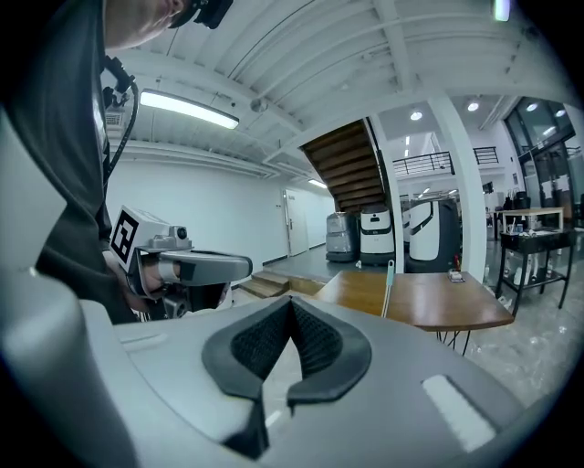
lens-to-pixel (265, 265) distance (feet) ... 10.7
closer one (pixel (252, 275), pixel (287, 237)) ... pixel (252, 275)
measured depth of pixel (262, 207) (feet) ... 11.1
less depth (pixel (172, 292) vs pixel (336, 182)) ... pixel (172, 292)
